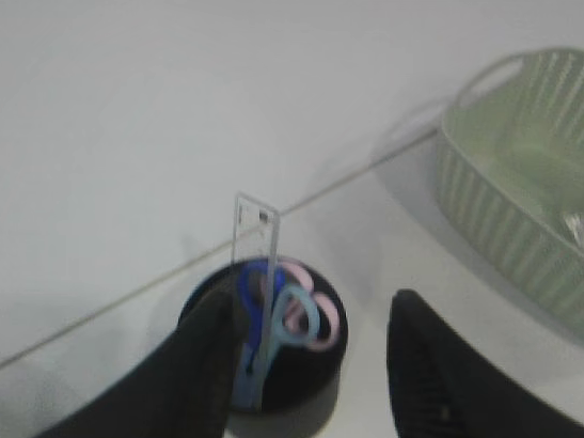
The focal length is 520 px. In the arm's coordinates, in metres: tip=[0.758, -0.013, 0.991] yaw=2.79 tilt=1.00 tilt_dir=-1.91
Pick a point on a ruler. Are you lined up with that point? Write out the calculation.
Ruler: at (254, 270)
Where the gripper would land if it went straight down: below the image
Gap right in the image ≈ -0.028 m
Gap up in the image ≈ 0.075 m
Image right, in the arm's axes = (cos(yaw), sin(yaw)) = (cos(2.79), sin(2.79)) = (-0.939, 0.344)
Image up, in the arm's axes = (-sin(yaw), cos(yaw)) = (-0.344, -0.939)
Move = gap right × image right + gap up × image up = -0.028 × (-0.939, 0.344) + 0.075 × (-0.344, -0.939) = (0.000, -0.080) m
Goal = tip + move = (0.758, -0.013) + (0.000, -0.080) = (0.758, -0.093) m
Distance to move = √(0.000² + (-0.080)²) = 0.080 m
Lined up (within 0.02 m)? 0.080 ≥ 0.02, so no
